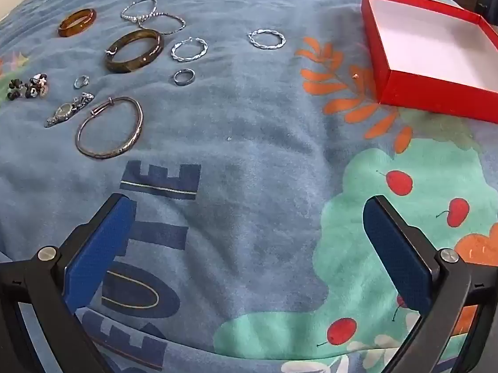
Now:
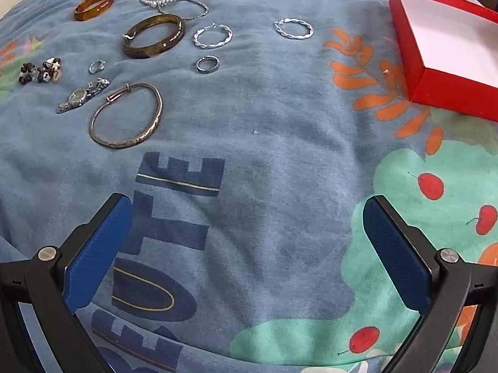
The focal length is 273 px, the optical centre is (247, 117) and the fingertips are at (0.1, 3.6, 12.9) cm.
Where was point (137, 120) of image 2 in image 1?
[120, 131]
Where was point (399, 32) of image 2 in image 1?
[369, 36]
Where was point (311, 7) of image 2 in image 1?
[285, 17]
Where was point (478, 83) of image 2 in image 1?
[448, 82]
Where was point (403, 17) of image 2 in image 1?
[372, 22]
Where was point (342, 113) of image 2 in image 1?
[312, 117]
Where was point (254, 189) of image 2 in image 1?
[228, 191]
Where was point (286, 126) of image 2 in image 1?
[258, 132]
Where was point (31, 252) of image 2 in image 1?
[28, 254]
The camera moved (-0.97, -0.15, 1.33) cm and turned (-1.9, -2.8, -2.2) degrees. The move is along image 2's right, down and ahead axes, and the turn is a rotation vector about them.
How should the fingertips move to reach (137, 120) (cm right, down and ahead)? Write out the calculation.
Same point in image 1: (120, 131)
Lens distortion: too large to triangulate
Depth: about 20.8 cm
Right of the camera: about -8.9 cm
Down from the camera: about 0.2 cm
Offset = (right, down, depth) - fingertips = (-8.9, 0.2, 20.8) - (0.1, 3.6, 12.9) = (-9.0, -3.4, 7.9) cm
Between the fingers? no
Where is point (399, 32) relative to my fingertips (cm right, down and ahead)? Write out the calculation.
Same point in image 1: (369, 36)
Lens distortion: too large to triangulate
Depth: about 25.2 cm
Right of the camera: about 16.4 cm
Down from the camera: about -9.3 cm
Offset = (right, down, depth) - fingertips = (16.4, -9.3, 25.2) - (0.1, 3.6, 12.9) = (16.3, -12.9, 12.3) cm
Between the fingers? no
